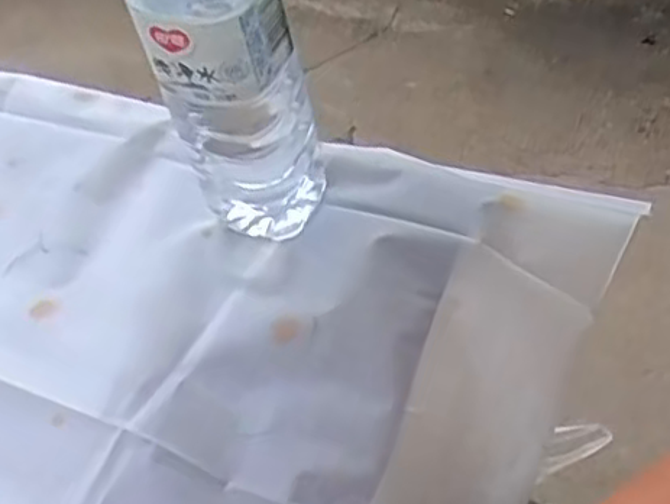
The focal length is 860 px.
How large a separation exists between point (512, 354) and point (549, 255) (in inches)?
2.29

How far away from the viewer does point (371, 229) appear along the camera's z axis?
18.25 inches

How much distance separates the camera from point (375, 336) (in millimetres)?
423

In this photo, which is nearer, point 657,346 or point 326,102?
point 657,346

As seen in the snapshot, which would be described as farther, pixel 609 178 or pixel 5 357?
pixel 609 178

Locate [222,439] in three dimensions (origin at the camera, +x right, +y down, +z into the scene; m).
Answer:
(-0.050, 0.083, 0.401)

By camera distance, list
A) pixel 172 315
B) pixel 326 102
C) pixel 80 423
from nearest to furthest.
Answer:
pixel 80 423
pixel 172 315
pixel 326 102

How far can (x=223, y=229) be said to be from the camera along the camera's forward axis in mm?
483

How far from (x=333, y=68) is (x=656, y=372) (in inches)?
28.67

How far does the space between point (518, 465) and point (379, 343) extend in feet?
0.282

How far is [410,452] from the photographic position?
0.395 metres

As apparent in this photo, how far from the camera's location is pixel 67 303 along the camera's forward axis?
46.8 cm

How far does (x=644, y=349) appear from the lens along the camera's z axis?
989 millimetres

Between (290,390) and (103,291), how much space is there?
0.126 metres

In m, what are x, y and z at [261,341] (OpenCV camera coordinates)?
(-0.036, 0.043, 0.432)

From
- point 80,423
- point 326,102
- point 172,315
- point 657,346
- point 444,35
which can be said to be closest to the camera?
point 80,423

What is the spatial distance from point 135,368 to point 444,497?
0.527 ft

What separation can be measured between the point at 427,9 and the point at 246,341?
4.161 feet

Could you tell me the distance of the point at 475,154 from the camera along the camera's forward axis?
1316 mm

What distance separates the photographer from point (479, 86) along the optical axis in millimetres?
1415

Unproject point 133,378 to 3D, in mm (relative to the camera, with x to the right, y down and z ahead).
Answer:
(-95, 60, 429)

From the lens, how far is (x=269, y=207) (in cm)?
48.5

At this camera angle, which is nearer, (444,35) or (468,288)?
(468,288)
